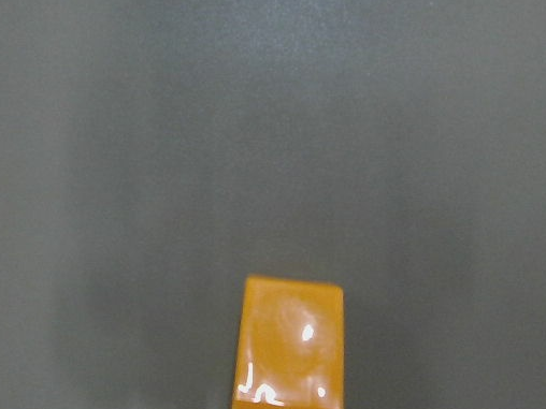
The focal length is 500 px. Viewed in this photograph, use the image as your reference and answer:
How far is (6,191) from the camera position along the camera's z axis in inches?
7.05

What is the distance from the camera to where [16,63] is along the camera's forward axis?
0.182 metres

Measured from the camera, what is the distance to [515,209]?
0.187m

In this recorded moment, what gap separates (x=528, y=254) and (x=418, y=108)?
6.8 cm

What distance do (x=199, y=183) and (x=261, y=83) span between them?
44 mm

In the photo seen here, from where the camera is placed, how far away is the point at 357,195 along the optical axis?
18.4 centimetres

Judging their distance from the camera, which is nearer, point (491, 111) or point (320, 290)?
point (320, 290)

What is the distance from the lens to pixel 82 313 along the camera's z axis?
177 millimetres

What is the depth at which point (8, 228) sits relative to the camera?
178 mm

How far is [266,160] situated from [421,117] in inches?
2.41

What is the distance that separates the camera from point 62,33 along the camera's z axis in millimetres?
183

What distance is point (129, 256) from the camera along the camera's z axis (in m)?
0.179

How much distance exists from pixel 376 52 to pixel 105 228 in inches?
4.75

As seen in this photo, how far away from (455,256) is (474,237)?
0.033ft

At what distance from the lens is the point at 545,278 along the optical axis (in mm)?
185

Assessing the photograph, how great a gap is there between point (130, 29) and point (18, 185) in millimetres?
71

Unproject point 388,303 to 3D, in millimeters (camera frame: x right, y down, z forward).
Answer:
(42, 36, 182)

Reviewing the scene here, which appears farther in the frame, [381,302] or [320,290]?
[381,302]

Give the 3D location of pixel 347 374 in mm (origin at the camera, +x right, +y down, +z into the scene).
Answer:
(27, 60, 180)

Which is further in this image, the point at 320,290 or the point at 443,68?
the point at 443,68

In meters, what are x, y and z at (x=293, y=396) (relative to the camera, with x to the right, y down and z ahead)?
(0.006, 0.055, 0.144)
